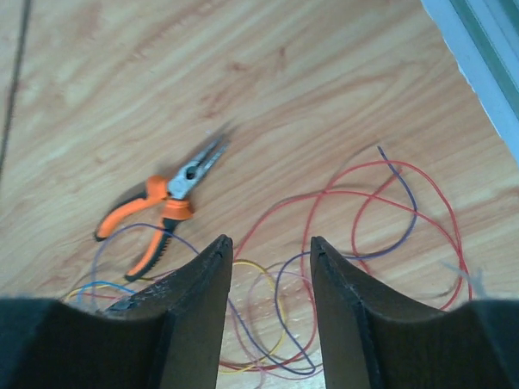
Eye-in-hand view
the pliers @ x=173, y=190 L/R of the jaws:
left
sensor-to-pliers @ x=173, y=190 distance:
278 mm
